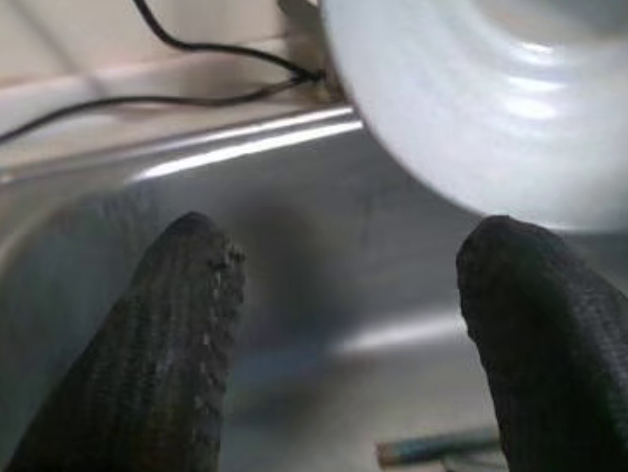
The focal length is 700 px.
Query: distance camera the spot at (x=535, y=341)
(1) 155 millimeters
(2) 38 millimeters
(3) 19 millimeters
(4) 76 millimeters
Result: (4) 76 millimeters
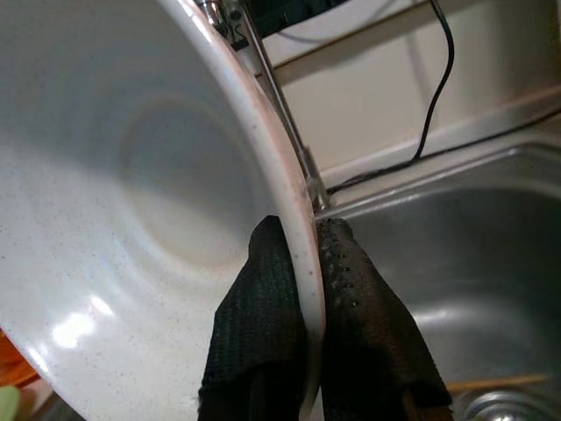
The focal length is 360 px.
Query: distance camera the spot at (x=162, y=340)
(1) 366 millimeters
(2) 237 millimeters
(3) 564 millimeters
(4) 154 millimeters
Result: (4) 154 millimeters
